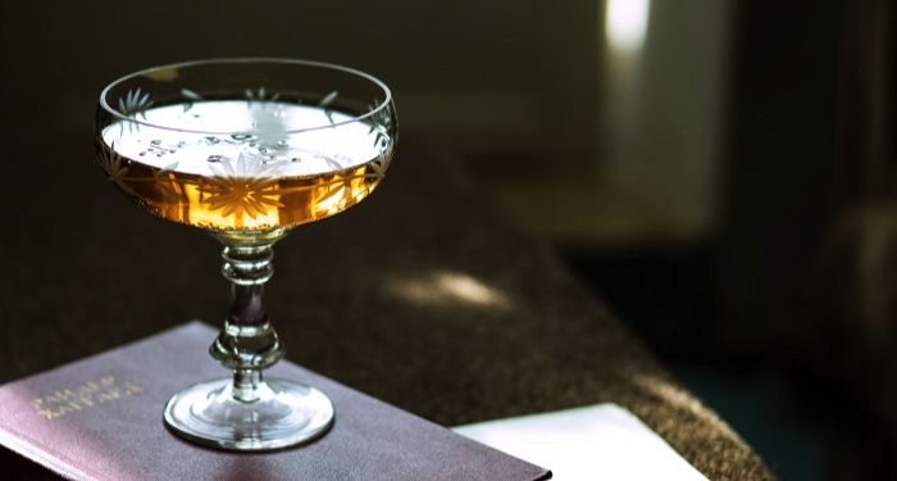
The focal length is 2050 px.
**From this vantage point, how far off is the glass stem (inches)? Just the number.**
26.5

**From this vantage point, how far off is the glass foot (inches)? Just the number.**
26.4

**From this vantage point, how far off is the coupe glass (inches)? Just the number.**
24.8

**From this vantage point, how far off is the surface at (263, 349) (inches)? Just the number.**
26.5

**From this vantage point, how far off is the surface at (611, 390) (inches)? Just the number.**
29.0

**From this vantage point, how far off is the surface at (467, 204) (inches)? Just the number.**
37.6

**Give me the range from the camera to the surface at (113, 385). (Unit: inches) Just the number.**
27.4

